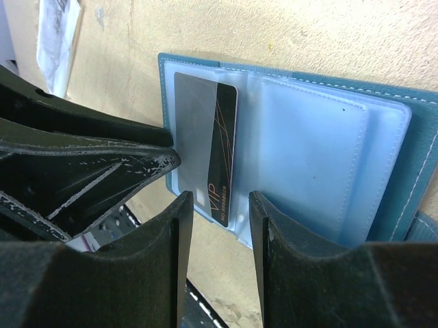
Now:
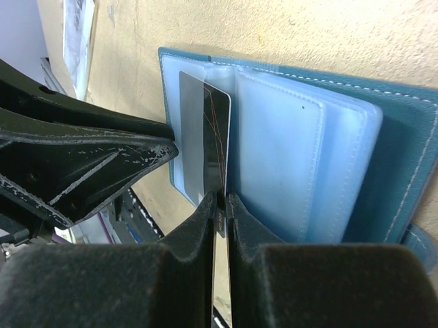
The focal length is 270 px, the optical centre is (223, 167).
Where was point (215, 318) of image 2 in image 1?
[215, 320]
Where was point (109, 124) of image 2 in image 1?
[109, 129]
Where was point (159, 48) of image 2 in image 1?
[160, 54]
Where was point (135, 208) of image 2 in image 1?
[122, 215]
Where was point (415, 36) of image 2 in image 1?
[422, 49]
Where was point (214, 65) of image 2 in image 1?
[225, 71]
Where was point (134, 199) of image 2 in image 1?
[121, 207]
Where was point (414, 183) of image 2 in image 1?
[422, 175]
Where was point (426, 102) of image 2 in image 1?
[432, 104]
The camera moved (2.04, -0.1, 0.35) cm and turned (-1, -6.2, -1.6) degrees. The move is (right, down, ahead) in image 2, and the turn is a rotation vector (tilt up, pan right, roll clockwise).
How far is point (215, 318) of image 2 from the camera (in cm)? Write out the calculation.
Match in image 1: (215, 320)
Lens distortion: small
Corrected for the turn = (215, 320) rotated by (1, 6.2, 1.6) degrees = (240, 314)
Disparity in x = 240 - 215 = 25 px
Pixels from centre = 240 - 223 = 17 px
Depth = (focal length * move right - pixels from centre * move ahead) / disparity = (270 * 2.04 - 17 * 0.35) / 25 = (550.8 - 5.95) / 25 = 544.85 / 25 = 21.8 cm
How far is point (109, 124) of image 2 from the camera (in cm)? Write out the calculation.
Match in image 1: (109, 129)
Lens distortion: small
Corrected for the turn = (109, 129) rotated by (1, 6.2, 1.6) degrees = (143, 123)
Disparity in x = 143 - 109 = 34 px
Pixels from centre = 143 - 223 = -80 px
Depth = (focal length * move right - pixels from centre * move ahead) / disparity = (270 * 2.04 - (-80) * 0.35) / 34 = (550.8 - (-28)) / 34 = 578.8 / 34 = 17.0 cm
